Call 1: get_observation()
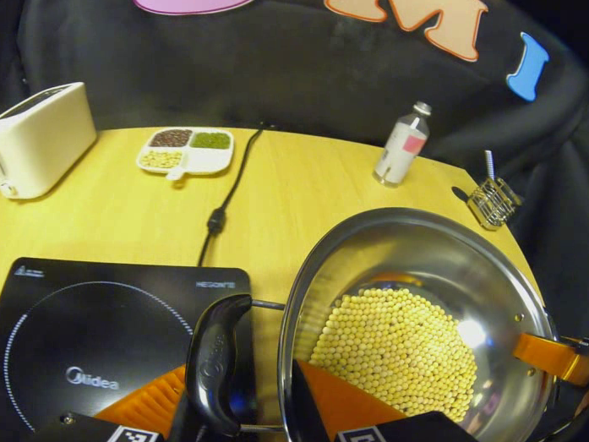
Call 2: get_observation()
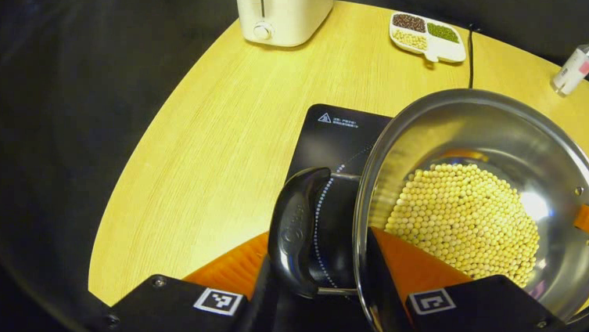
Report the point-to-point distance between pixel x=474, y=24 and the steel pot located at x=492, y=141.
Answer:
~49.1 cm
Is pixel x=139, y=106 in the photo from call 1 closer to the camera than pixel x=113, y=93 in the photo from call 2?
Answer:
no
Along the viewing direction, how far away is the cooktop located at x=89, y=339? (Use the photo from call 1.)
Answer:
~15.2 cm
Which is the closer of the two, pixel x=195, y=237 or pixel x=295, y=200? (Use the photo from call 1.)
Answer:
pixel x=195, y=237
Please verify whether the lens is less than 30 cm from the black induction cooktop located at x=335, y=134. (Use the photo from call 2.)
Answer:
yes
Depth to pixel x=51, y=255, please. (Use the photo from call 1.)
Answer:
~23.9 cm
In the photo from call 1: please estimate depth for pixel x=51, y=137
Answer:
~28.0 cm
